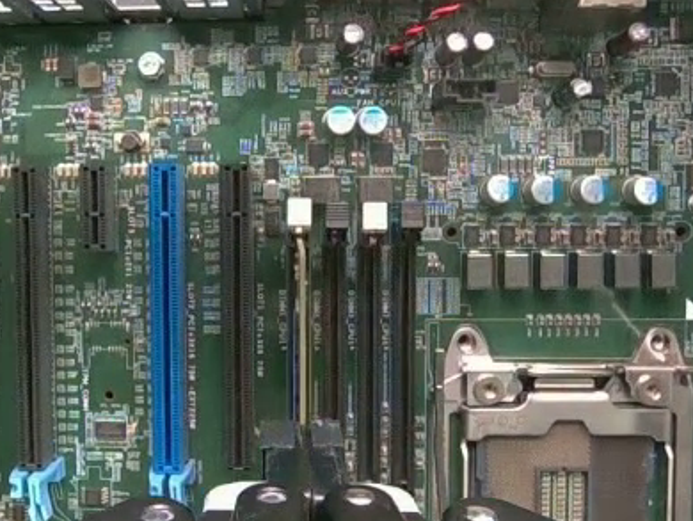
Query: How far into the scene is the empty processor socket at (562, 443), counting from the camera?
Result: 21.9 cm
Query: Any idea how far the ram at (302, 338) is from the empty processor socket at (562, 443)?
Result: 8.3 cm
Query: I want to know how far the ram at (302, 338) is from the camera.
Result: 20.7 cm
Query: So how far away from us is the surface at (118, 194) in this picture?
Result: 20.5 cm
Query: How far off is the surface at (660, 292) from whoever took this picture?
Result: 22.1 cm
